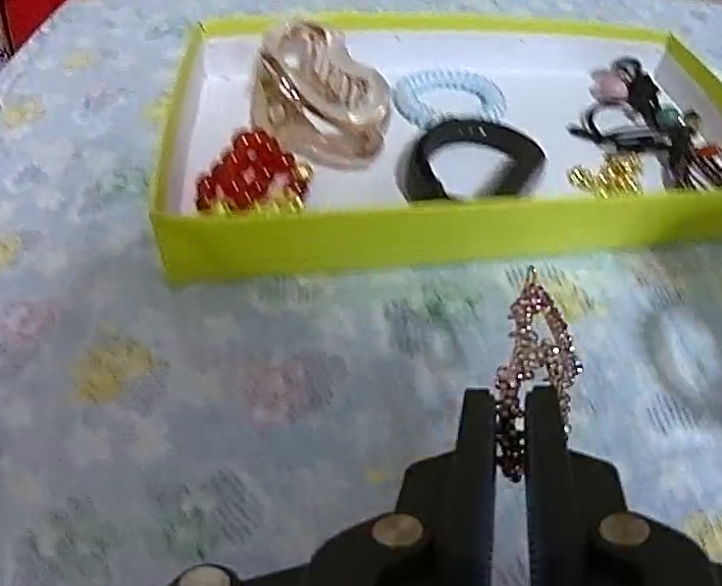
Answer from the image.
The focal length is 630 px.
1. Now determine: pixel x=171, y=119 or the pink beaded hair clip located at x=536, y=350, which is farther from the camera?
Pixel x=171, y=119
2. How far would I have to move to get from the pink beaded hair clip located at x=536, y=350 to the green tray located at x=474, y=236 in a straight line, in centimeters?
8.8 centimetres
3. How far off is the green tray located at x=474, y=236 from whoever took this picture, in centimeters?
22.6 centimetres
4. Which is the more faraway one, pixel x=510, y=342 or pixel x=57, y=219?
Pixel x=57, y=219
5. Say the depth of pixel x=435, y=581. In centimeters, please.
7.2 centimetres
